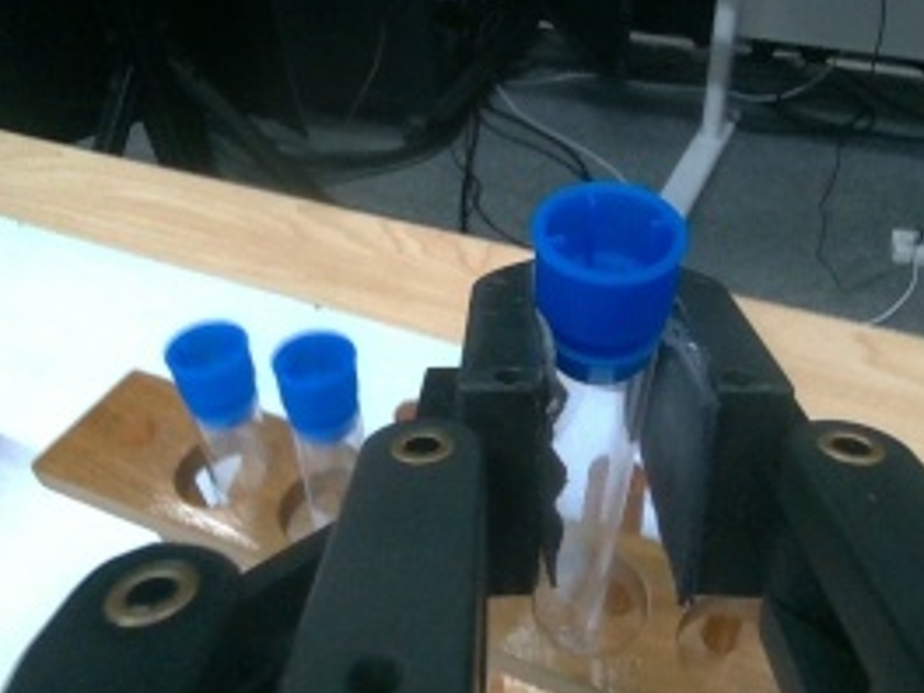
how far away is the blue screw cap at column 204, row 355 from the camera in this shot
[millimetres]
155 mm.
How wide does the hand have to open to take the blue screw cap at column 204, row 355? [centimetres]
1.5 cm.
